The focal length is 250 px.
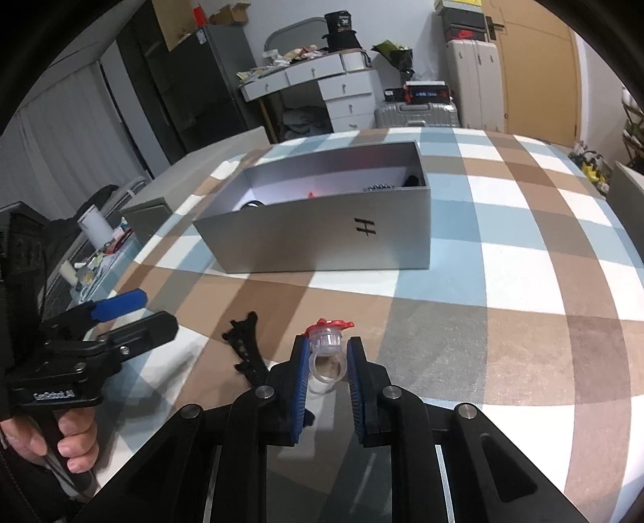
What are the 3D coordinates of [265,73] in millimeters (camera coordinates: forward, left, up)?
(1275, 457, 1475)

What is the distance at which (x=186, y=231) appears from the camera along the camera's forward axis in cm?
33.0

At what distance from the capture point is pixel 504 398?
0.315ft

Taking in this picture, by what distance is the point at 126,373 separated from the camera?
0.171 m

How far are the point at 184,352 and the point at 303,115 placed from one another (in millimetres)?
2021

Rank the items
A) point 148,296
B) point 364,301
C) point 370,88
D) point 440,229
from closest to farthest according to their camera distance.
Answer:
point 364,301 → point 440,229 → point 148,296 → point 370,88

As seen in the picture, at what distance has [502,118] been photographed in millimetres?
988

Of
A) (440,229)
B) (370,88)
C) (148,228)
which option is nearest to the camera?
(440,229)

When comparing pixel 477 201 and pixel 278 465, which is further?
pixel 477 201

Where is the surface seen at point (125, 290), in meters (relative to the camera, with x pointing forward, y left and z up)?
(0.278, 0.304, -0.016)

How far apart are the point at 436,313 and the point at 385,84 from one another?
6.576 ft

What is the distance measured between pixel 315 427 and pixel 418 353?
0.231ft

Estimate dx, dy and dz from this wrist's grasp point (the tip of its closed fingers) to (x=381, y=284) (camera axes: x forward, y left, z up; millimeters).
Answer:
(42, -36, 33)

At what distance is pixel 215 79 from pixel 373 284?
7.027ft

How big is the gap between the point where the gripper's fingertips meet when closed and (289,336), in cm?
4.2

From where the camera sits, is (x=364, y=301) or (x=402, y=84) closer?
(x=364, y=301)

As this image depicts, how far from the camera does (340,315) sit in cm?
16.3

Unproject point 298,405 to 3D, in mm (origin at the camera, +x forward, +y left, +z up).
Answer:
(74, 10, -42)

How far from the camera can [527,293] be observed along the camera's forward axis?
0.428ft

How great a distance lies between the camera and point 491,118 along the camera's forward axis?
1.017 m

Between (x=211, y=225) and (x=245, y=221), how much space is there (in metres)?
0.035

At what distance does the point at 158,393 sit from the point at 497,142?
0.557m

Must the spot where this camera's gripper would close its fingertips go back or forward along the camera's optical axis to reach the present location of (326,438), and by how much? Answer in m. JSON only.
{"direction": "back", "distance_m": 0.018}

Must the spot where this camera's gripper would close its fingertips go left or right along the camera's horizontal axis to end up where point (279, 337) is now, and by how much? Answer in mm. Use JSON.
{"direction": "left", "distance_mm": 35}

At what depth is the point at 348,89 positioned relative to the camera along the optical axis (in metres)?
1.251

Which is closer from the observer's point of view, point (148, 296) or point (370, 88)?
point (148, 296)

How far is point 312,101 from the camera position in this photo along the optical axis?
5.598ft
